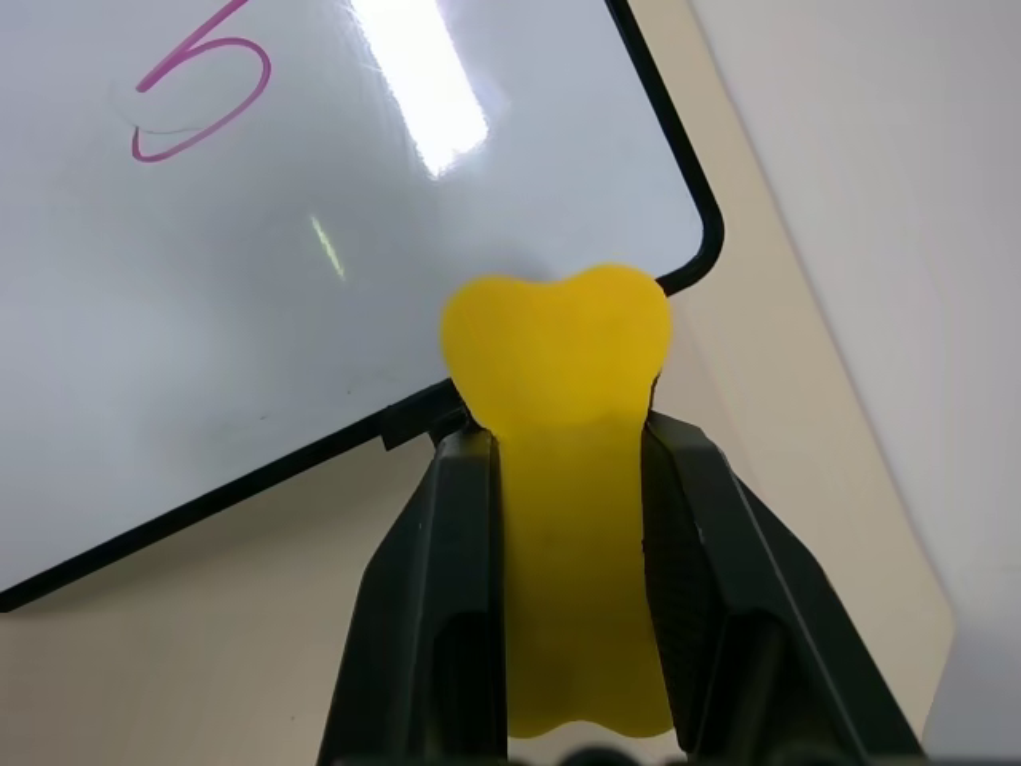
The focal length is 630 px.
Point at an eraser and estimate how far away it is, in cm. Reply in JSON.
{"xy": [555, 454], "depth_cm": 8.6}
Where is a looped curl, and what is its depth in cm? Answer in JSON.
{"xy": [193, 99], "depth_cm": 14.2}
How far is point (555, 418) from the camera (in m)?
0.087
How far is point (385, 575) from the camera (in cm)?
6.5
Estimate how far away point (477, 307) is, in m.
0.091
